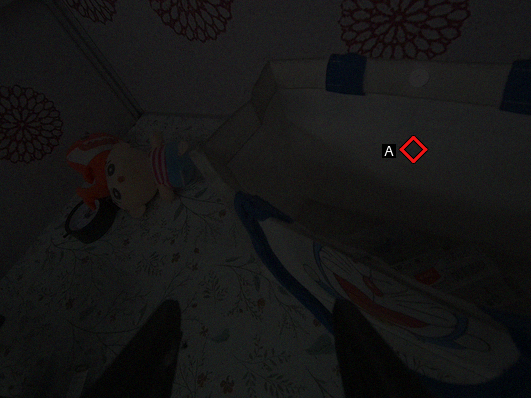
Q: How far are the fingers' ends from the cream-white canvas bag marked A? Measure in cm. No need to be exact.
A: Roughly 22 cm.
